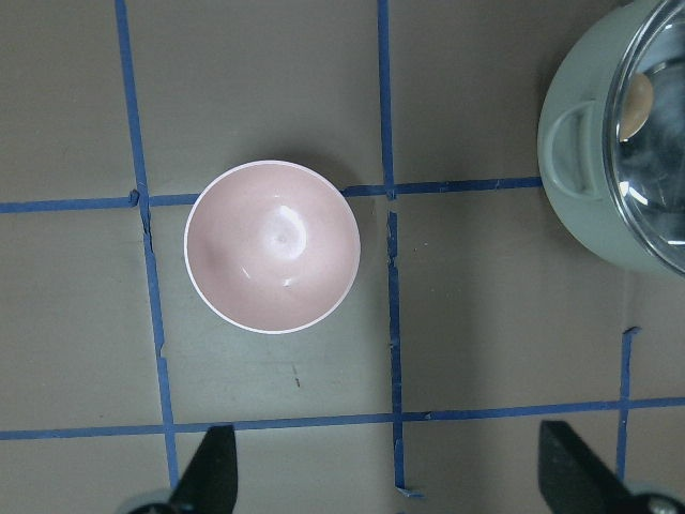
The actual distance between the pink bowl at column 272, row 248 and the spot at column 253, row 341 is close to 9.8 cm.
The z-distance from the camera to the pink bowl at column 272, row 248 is 48.1 cm.
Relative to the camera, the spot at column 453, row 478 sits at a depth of 53.0 cm.
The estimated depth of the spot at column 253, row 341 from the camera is 50.2 cm.
